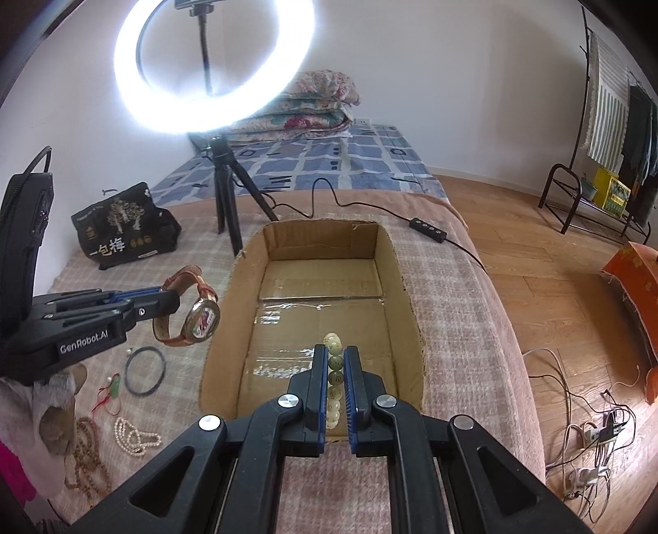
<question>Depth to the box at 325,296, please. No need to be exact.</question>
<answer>31 centimetres</answer>
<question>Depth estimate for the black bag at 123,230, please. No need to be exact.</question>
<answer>35 centimetres</answer>
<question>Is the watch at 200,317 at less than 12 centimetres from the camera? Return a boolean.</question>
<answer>false</answer>
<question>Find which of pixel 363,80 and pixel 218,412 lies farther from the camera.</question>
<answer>pixel 363,80</answer>
